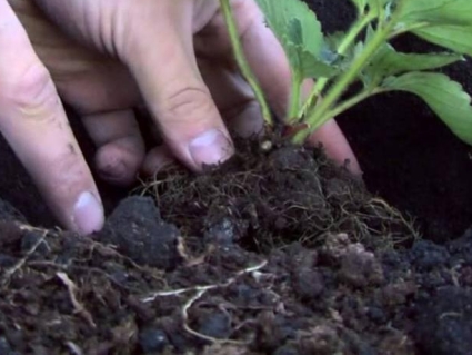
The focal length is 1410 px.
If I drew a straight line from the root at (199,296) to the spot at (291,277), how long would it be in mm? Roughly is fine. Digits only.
34
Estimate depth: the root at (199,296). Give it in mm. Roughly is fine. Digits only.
436
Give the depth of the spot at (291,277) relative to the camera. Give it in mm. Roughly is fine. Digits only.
453
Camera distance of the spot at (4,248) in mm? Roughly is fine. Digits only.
441
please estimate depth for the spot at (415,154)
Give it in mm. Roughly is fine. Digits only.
686
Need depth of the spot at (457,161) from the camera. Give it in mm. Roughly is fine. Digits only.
661
